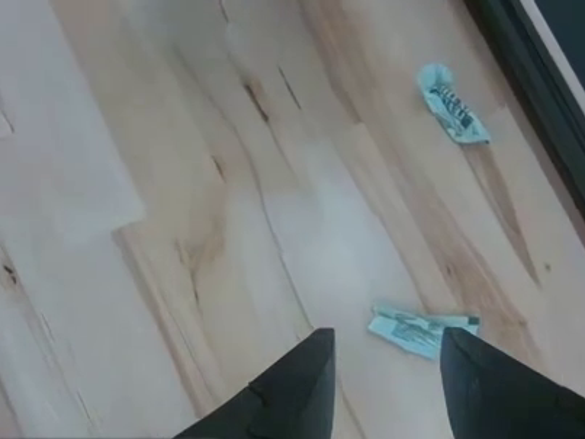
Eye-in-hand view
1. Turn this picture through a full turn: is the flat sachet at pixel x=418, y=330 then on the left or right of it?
Right.
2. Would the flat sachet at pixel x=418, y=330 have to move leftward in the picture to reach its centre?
Yes.
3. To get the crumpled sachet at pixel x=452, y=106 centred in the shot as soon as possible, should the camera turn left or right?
Right.
